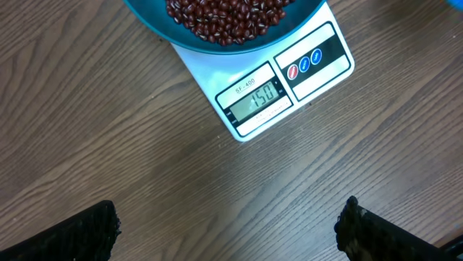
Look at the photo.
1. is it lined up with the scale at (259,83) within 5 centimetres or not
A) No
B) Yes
B) Yes
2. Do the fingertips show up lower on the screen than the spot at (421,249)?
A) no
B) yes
A) no
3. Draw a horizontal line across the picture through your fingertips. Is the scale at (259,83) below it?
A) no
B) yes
A) no
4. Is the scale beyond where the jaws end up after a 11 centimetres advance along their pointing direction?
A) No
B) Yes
B) Yes
